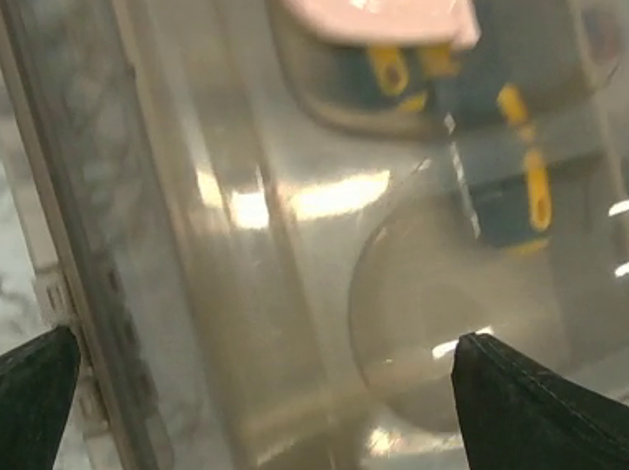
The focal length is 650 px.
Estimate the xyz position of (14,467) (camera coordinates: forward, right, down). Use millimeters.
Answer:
(112, -54, 42)

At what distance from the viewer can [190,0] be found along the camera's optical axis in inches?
5.82

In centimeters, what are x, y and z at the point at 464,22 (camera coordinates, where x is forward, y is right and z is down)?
(18.6, 4.2, -6.0)

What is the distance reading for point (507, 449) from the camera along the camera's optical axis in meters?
0.111

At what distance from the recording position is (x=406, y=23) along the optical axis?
174mm

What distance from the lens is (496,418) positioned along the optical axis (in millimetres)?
118

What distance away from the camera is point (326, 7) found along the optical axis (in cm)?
16.4

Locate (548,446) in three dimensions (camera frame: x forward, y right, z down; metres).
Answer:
(0.094, 0.034, 0.031)

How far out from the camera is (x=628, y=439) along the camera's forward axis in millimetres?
83

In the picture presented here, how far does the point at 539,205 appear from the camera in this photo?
0.204 metres

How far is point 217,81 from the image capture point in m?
0.149

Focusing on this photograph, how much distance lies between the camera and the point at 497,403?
4.59 inches
